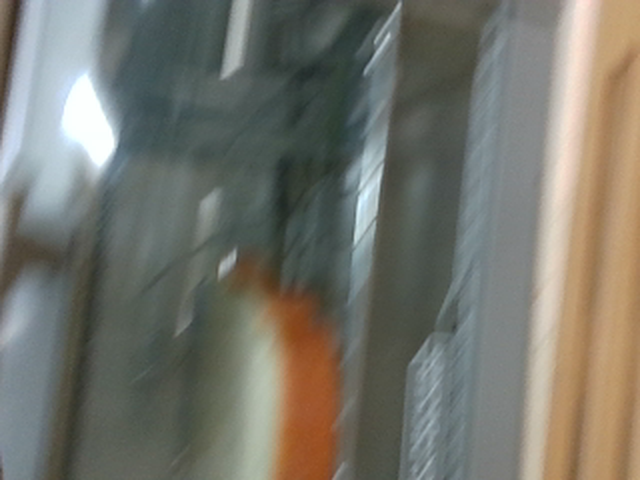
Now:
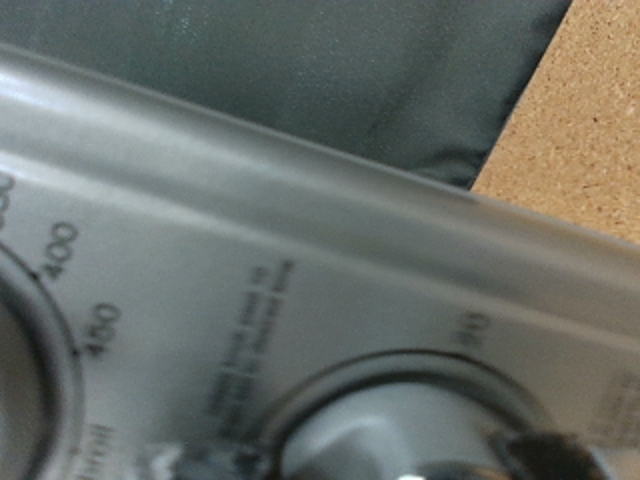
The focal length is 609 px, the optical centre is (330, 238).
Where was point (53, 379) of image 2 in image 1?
out of view
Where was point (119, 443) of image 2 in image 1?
out of view
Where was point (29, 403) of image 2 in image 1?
out of view
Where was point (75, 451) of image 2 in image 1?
out of view
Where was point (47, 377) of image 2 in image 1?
out of view
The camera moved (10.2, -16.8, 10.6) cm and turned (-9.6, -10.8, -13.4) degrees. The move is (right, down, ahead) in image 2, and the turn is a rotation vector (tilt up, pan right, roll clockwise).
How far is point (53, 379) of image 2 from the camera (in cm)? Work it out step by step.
Same point in image 1: out of view, so can't triangulate
Estimated depth ~ 7.0 cm
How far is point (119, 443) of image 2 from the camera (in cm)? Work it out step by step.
Same point in image 1: out of view, so can't triangulate
Estimated depth ~ 7.2 cm
